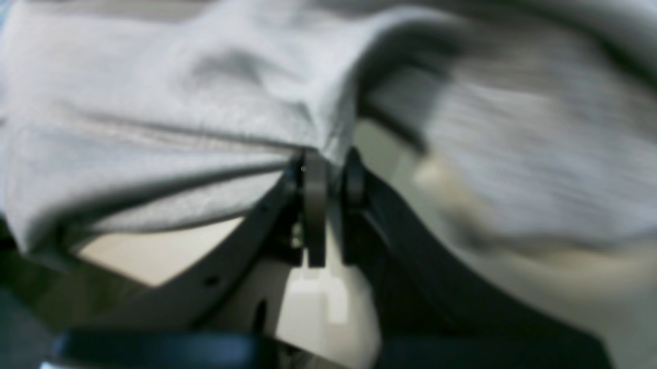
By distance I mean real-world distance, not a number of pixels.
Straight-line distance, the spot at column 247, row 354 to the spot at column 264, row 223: 4.3 centimeters.
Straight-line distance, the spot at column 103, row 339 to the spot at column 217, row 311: 1.7 centimeters.
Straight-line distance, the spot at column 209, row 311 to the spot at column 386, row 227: 4.5 centimeters.
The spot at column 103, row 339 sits 3.9 centimeters from the camera.
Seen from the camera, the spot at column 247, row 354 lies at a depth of 3.8 centimeters.
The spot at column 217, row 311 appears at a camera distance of 5.2 centimeters.
